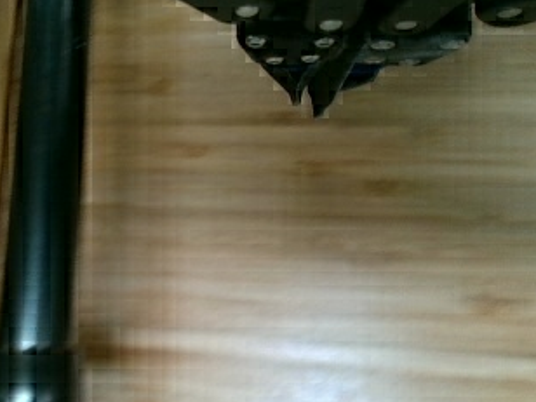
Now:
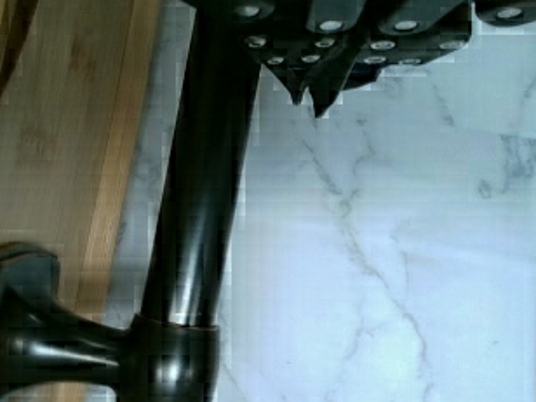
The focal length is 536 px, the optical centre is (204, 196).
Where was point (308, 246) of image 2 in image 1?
out of view
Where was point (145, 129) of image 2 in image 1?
out of view
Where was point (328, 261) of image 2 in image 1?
out of view
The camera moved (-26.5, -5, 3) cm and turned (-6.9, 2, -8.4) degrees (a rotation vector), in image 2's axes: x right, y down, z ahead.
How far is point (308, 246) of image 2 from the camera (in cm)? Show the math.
Match in image 1: out of view, so can't triangulate
Depth by eye ~ 22.4 cm
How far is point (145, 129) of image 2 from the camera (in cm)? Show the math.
Match in image 1: out of view, so can't triangulate
Depth by eye ~ 23.3 cm
